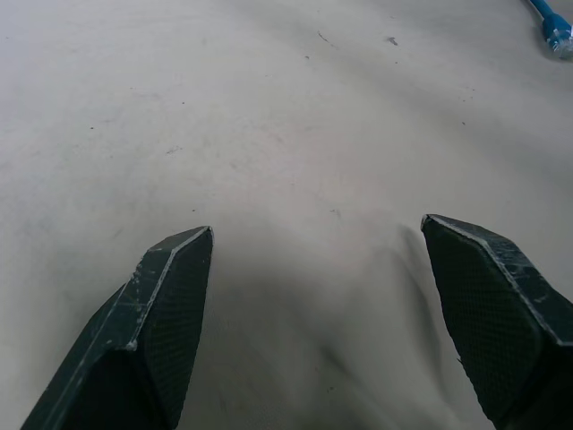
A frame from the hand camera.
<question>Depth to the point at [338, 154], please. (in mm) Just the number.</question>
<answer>134</answer>
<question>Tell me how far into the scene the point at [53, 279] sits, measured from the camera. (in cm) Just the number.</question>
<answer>9.8</answer>
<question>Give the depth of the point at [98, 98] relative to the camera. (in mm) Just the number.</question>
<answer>140</answer>
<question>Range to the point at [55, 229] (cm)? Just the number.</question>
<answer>10.7</answer>
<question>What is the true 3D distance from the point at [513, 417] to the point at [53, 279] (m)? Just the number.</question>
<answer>0.115</answer>
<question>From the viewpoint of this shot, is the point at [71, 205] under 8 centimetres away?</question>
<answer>no</answer>
